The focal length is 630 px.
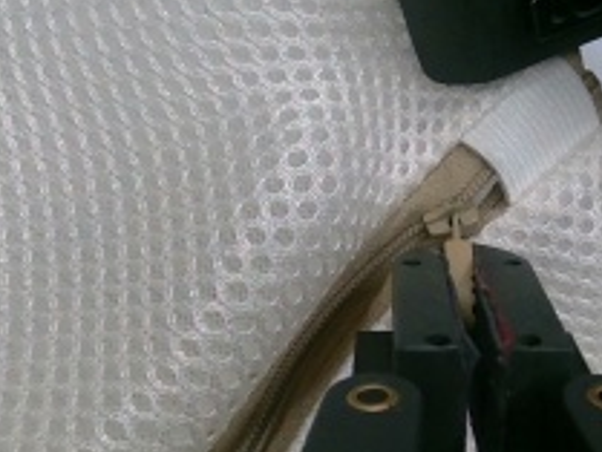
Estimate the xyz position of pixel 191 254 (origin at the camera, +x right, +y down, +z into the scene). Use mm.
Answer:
(-20, 6, 124)

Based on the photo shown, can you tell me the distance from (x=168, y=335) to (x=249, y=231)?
0.081ft

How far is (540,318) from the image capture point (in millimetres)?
75

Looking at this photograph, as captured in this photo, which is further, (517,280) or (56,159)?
(56,159)

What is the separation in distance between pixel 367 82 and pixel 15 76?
0.070 meters

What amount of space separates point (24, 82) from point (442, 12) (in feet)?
0.277

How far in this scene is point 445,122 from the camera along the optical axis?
0.125 metres

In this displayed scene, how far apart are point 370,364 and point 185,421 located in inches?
1.54

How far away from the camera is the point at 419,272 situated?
93mm

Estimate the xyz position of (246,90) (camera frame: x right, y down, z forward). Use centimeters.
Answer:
(-1.0, -2.6, 12.4)

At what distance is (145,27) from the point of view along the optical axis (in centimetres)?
12.8

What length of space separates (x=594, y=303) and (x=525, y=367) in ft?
0.211

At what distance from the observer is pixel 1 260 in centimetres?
13.0

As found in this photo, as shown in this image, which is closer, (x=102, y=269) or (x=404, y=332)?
(x=404, y=332)

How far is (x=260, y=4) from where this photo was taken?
12.1 cm

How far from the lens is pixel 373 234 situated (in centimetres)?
11.4

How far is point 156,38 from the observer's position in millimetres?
128

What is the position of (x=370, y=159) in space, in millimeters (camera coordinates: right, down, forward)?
(14, -13, 124)

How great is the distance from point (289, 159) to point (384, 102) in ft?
0.072

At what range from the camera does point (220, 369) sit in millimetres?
107
